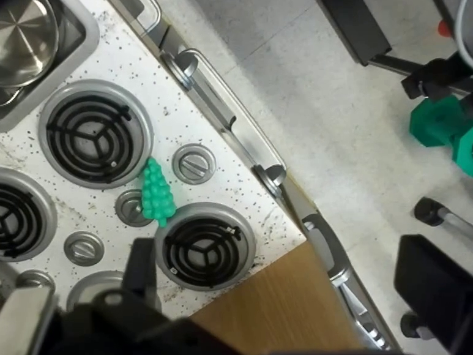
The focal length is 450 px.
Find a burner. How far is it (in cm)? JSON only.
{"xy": [93, 131], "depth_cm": 52.6}
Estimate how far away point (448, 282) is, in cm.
12.8
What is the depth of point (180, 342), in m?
0.091
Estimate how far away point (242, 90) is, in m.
1.088
